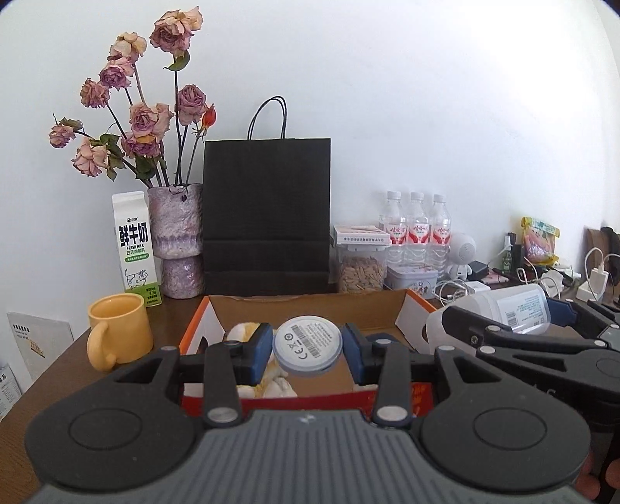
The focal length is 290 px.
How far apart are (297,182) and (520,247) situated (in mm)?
655

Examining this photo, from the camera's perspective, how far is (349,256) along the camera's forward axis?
59.5cm

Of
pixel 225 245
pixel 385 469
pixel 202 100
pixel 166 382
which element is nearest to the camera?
pixel 385 469

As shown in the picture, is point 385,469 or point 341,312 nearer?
point 385,469

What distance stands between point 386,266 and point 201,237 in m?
0.411

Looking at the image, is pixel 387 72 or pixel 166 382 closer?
pixel 166 382

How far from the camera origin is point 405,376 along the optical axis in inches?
2.99

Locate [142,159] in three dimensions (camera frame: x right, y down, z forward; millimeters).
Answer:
(-338, -201, 493)

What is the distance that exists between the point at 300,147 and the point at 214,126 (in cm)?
23.6

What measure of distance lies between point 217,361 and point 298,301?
360mm

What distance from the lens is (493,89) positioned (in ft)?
2.030

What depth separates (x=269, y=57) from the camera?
0.569 m

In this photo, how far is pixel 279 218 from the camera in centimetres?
56.0

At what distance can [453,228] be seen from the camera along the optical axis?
711 mm

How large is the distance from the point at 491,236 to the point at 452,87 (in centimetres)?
44.0

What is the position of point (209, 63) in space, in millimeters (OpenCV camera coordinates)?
(-241, -476, 558)

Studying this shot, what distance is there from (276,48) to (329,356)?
71.3cm

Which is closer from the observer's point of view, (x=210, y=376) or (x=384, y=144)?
(x=210, y=376)

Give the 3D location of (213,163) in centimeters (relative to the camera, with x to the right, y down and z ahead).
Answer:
(-18.8, -18.8, 53.0)

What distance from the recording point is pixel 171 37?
29.3 centimetres

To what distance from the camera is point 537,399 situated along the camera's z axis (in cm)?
5.1

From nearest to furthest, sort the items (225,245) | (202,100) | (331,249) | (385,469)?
(385,469) < (202,100) < (225,245) < (331,249)

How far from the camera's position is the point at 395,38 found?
572 millimetres
